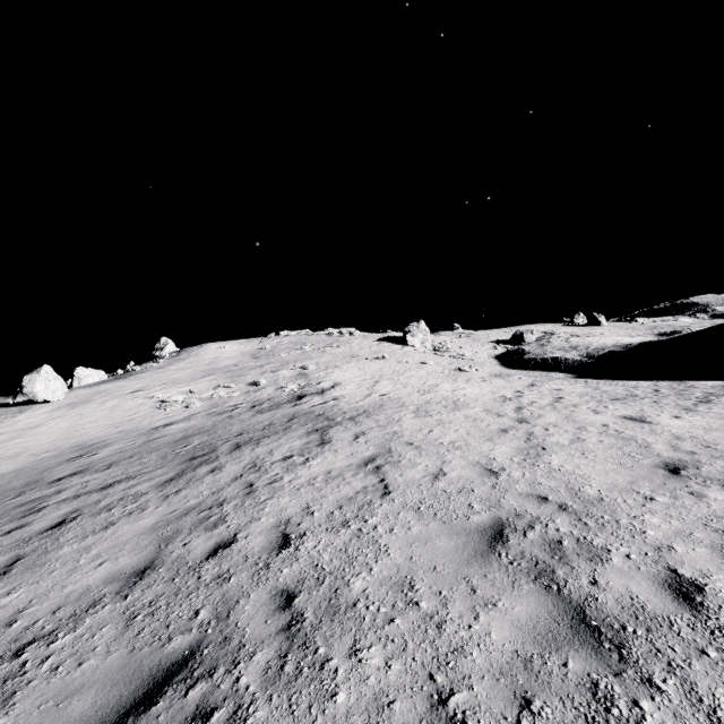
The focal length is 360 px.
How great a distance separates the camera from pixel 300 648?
349 centimetres

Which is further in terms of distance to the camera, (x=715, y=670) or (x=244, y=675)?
(x=244, y=675)

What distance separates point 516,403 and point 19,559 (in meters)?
15.3

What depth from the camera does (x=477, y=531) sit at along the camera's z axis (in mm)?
5117

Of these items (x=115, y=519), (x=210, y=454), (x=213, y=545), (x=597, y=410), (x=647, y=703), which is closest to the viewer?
(x=647, y=703)

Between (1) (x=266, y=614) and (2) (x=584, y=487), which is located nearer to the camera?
(1) (x=266, y=614)

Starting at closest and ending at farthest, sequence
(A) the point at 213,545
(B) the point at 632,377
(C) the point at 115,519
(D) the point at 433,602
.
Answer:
(D) the point at 433,602 → (A) the point at 213,545 → (C) the point at 115,519 → (B) the point at 632,377

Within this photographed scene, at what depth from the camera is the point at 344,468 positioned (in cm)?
838

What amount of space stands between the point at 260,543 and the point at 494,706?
389 cm

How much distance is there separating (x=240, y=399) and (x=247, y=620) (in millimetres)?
19551

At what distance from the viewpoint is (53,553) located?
650 cm

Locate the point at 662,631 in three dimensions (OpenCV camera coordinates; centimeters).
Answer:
(256, 230, 309)

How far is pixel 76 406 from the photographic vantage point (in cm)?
2298

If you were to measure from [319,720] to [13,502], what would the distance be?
1144 centimetres

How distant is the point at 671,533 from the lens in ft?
14.6

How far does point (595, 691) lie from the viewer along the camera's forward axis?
8.77 ft

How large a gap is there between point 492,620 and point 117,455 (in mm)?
14057

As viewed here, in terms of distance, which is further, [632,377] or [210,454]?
[632,377]

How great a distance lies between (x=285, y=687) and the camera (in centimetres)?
311

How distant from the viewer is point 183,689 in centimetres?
329

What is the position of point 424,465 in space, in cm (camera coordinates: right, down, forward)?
(138, 227, 795)

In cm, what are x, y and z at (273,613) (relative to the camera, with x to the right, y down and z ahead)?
(-99, 282, 405)

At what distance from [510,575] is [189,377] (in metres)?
31.3
